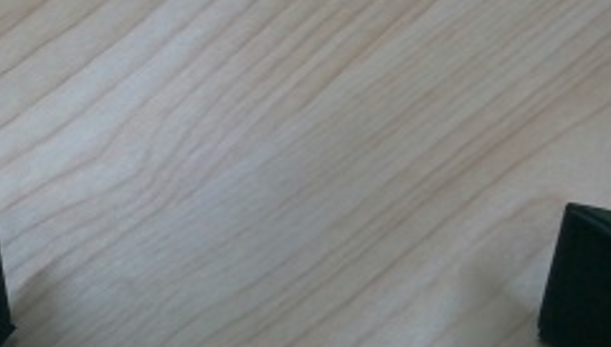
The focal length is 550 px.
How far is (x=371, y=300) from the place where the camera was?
0.100 meters

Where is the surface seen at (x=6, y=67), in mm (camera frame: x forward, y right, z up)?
(114, -65, 23)

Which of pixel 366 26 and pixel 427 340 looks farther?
pixel 366 26

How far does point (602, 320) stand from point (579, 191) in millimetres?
42

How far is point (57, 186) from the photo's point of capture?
0.336ft

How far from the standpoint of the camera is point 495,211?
0.112 meters

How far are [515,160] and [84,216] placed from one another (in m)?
0.086

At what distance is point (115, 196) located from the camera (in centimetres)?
10.3

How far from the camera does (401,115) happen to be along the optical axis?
12.0cm

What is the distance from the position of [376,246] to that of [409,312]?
0.044 feet

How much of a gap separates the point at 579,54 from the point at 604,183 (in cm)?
3.2

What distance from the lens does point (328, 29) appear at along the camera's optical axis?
12.9 centimetres

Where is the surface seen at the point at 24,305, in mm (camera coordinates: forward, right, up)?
(91, -50, -23)

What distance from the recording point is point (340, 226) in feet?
0.348

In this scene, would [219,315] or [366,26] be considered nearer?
[219,315]

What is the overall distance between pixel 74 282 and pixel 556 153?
9.8cm

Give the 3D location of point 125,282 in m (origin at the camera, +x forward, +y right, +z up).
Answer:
(0.095, -0.033, -0.020)

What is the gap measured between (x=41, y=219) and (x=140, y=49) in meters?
0.044

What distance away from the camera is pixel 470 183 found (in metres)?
0.114

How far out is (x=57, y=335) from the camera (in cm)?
8.9

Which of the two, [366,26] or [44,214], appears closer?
[44,214]
